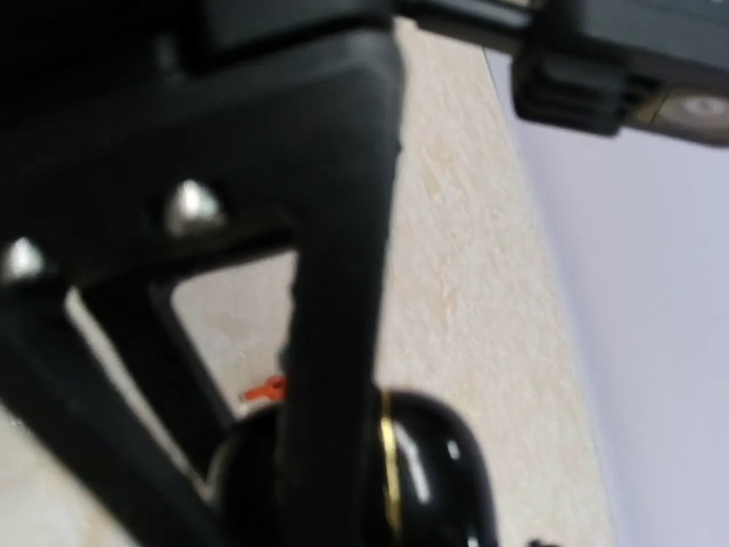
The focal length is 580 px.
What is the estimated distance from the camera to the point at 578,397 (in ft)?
1.92

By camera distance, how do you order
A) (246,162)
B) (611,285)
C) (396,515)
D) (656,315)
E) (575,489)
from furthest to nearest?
1. (611,285)
2. (656,315)
3. (575,489)
4. (396,515)
5. (246,162)

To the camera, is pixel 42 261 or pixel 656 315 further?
pixel 656 315

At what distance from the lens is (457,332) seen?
0.47m

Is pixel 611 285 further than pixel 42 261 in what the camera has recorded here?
Yes

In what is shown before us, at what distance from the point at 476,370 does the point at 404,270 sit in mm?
106

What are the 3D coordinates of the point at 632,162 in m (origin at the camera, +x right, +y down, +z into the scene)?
(0.308, -0.125, 0.611)

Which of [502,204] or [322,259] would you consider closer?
[322,259]

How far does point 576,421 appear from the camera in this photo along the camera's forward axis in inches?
22.33

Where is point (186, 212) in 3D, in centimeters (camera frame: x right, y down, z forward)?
(-2.0, -0.7, 6.5)

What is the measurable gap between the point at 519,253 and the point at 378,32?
55.7 cm

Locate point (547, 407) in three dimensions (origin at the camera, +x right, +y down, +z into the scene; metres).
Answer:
(0.180, 0.127, 0.533)

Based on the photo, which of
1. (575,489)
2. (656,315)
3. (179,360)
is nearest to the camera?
(179,360)

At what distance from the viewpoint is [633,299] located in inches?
23.68

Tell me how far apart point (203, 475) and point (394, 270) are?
347 mm

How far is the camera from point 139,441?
75 millimetres

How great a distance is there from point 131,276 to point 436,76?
55.2cm

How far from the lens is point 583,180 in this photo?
2.142 ft

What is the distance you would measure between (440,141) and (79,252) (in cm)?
51.5

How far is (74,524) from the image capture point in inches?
9.03

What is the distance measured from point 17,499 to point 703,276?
60.8cm

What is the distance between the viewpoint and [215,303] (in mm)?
320

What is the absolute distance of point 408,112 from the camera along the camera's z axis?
53.1 cm
